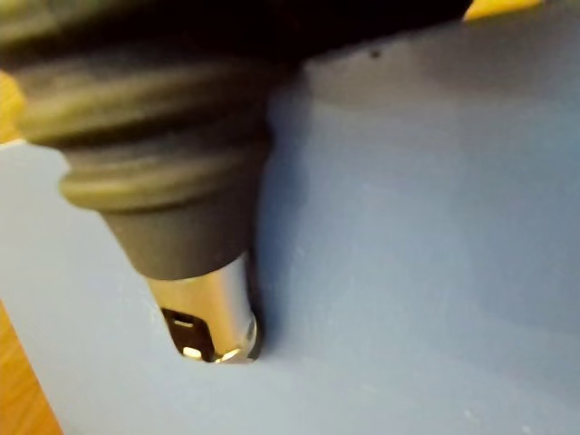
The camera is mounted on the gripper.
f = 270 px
closest between the spot at pixel [488, 410] and the spot at pixel [235, 179]: spot at pixel [235, 179]
real distance the spot at pixel [93, 200] to the spot at pixel [167, 159] (inches): 0.9
depth at the spot at pixel [167, 159] (inches): 2.5
camera depth of the spot at pixel [64, 156] (inches): 2.6
the spot at pixel [103, 163] z distance from camera (inches): 2.6
depth to the spot at pixel [93, 200] (inches): 2.7
the spot at pixel [225, 67] z-depth (inches): 2.4
